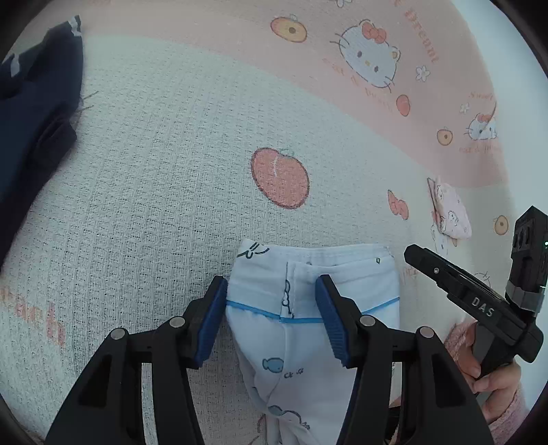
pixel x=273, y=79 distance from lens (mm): 200
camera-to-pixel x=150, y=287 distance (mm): 100
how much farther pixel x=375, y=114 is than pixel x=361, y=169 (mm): 89
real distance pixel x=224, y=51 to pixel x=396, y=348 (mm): 298
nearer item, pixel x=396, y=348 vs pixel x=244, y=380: pixel x=396, y=348
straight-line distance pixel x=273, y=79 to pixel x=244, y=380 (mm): 282
